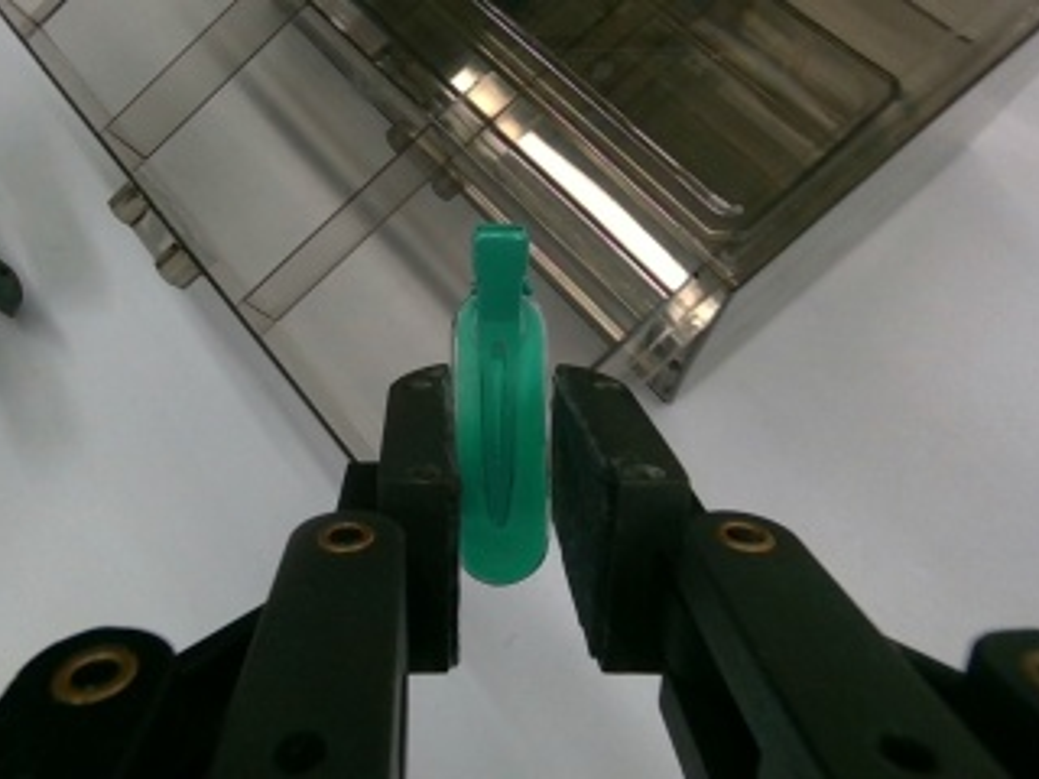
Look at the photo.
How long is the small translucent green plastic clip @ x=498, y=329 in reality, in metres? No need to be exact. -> 0.05 m
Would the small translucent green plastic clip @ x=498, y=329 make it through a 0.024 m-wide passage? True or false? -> true
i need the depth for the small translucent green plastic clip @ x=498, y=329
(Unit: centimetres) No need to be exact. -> 10 cm
